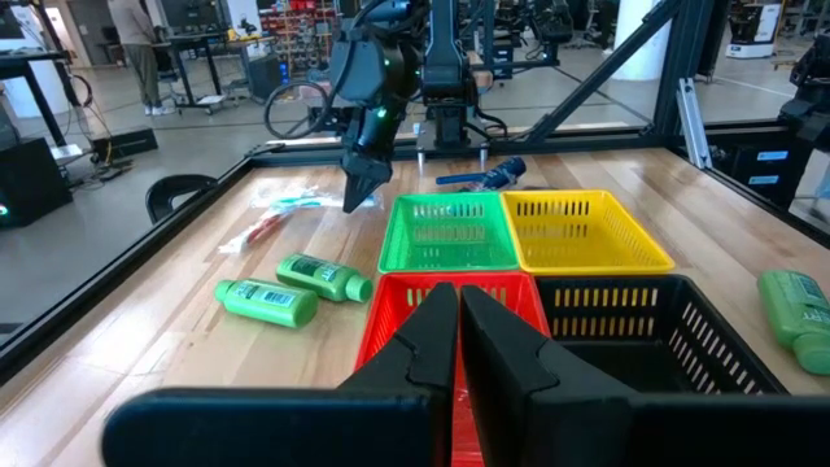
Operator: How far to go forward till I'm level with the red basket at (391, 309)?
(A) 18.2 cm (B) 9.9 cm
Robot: A
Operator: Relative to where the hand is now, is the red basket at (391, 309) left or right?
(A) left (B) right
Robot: A
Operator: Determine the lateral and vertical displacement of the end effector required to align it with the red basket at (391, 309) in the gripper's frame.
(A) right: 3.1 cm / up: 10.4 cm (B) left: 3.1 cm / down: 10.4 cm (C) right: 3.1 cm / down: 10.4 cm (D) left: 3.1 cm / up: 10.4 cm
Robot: B
